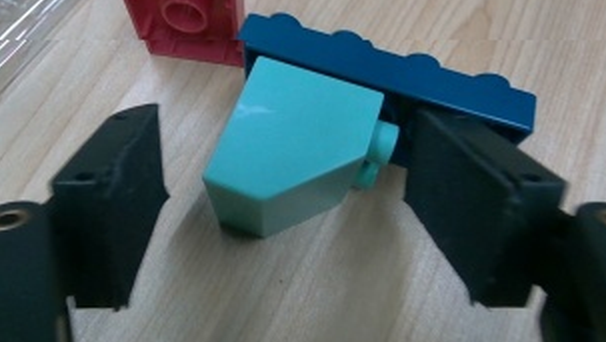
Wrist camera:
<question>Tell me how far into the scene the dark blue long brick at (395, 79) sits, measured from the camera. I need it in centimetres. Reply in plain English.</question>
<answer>The camera sees the dark blue long brick at (395, 79) at a depth of 9.3 cm.</answer>
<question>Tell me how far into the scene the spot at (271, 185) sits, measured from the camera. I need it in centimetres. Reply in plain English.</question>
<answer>The camera sees the spot at (271, 185) at a depth of 8.5 cm.</answer>
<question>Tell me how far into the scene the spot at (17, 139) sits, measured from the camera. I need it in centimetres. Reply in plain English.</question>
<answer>The camera sees the spot at (17, 139) at a depth of 11.6 cm.</answer>
